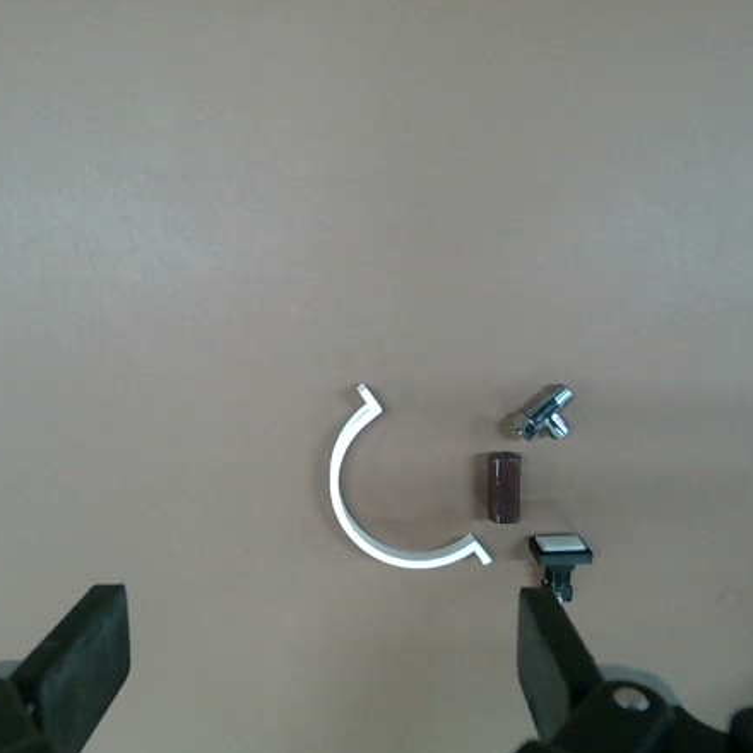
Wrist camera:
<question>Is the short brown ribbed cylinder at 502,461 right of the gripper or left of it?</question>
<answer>right</answer>
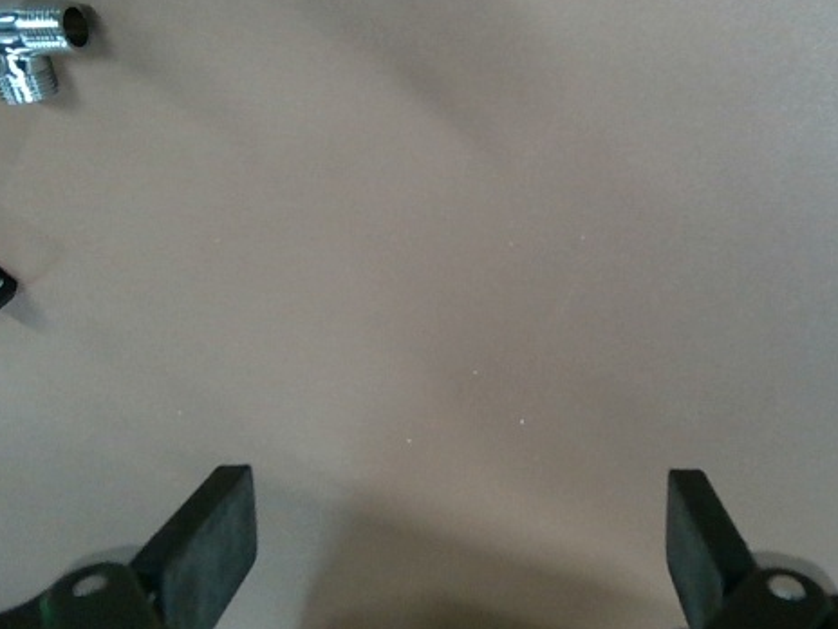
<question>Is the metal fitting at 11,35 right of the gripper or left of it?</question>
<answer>left</answer>
